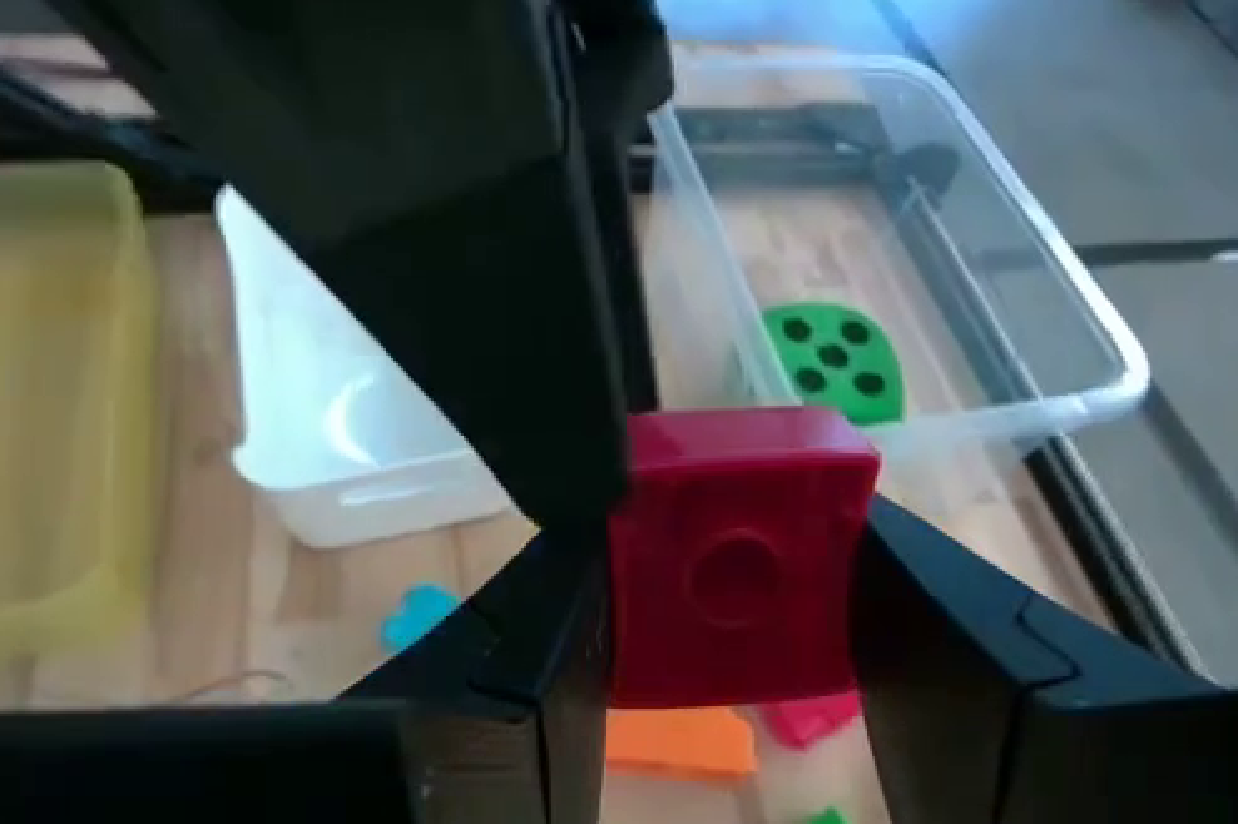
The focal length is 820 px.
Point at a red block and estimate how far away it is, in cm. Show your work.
Location: (730, 577)
Opposite edges: (743, 409), (743, 702)
Size in pixels = 702 - 409 = 293 px
True size ≈ 3.6 cm
Distance = focal length · true size / size in pixels = 820 · 3.6 / 293 = 10.1 cm
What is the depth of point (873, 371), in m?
0.425
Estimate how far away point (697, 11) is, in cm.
237.6
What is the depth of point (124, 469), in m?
0.362
